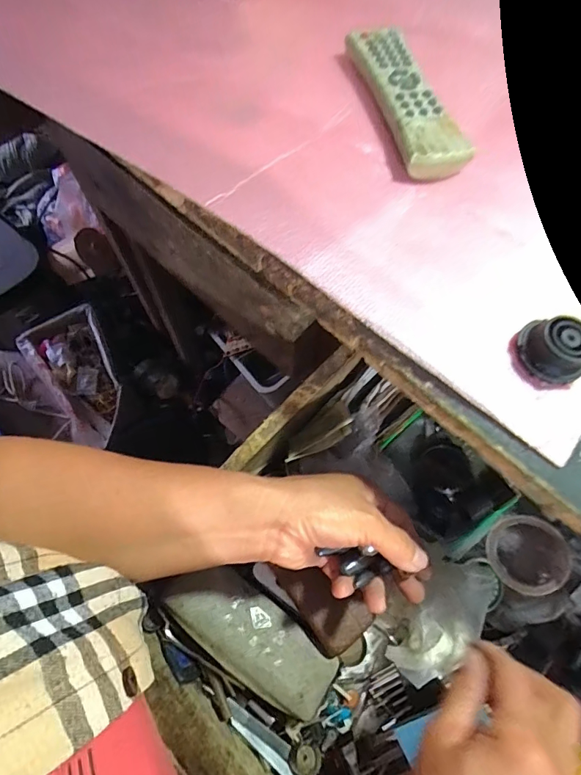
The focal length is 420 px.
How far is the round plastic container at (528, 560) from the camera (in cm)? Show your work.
Edge pixels: (486, 556), (573, 556)
Actual size across the line of sight ≈ 7.4 cm
Size in pixels = 573 - 486 = 87 px
Distance from the camera = focal length × actual size / size in pixels = 420 × 7.4 / 87 = 35.7 cm
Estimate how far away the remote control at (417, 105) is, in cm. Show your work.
Edge pixels: (373, 29), (448, 178)
Actual size across the line of sight ≈ 13.2 cm
Size in pixels = √((448 - 373)² + (178 - 29)²) = 167 px
Distance from the camera = focal length × actual size / size in pixels = 420 × 13.2 / 167 = 33.2 cm
